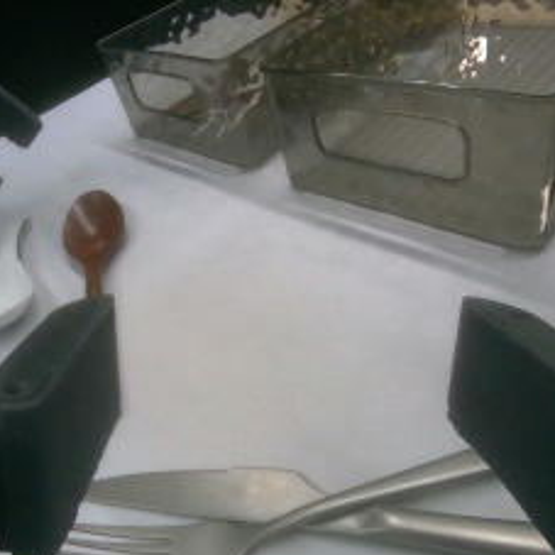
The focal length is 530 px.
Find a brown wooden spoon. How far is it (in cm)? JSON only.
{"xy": [91, 233], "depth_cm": 32.2}
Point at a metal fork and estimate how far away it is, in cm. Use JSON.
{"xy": [257, 529], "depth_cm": 17.7}
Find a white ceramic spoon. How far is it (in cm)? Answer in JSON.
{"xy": [6, 287], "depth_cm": 31.8}
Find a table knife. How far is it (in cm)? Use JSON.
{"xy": [209, 490], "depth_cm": 19.4}
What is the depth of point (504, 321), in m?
0.09
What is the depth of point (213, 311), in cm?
26.9
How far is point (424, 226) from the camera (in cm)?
27.5
